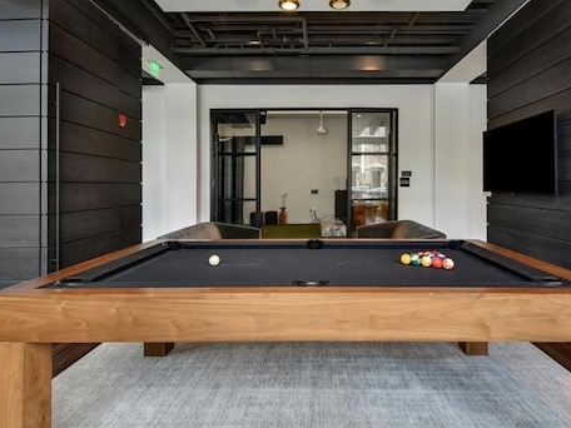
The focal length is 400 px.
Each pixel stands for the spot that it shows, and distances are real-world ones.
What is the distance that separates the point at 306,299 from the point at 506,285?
725 mm

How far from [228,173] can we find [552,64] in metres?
4.88

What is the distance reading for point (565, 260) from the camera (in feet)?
9.89

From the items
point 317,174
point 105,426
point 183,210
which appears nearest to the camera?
point 105,426

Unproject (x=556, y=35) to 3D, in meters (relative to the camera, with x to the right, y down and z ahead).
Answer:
(2.22, -1.46, 3.07)

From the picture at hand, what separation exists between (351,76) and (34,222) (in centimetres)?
462

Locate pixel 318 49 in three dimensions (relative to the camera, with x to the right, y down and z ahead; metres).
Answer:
(0.47, -2.29, 5.43)

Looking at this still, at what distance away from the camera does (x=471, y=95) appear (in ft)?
19.8

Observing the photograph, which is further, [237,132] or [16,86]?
[237,132]

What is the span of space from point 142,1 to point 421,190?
15.2 ft

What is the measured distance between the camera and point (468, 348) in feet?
7.97

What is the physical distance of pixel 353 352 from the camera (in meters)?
2.51

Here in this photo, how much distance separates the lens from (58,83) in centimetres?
314

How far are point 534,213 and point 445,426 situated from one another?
2.49m

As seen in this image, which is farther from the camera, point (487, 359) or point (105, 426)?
point (487, 359)

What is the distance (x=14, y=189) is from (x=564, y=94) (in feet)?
14.1

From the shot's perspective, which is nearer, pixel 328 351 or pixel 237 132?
pixel 328 351

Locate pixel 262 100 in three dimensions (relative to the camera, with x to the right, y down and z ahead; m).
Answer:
(-0.36, -1.85, 6.44)

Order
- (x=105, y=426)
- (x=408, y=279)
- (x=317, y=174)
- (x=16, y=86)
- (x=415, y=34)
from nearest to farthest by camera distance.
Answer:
1. (x=408, y=279)
2. (x=105, y=426)
3. (x=16, y=86)
4. (x=415, y=34)
5. (x=317, y=174)

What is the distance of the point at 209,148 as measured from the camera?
655 centimetres

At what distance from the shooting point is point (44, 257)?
3076mm

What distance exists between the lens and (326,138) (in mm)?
10373

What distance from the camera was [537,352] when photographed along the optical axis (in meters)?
2.52
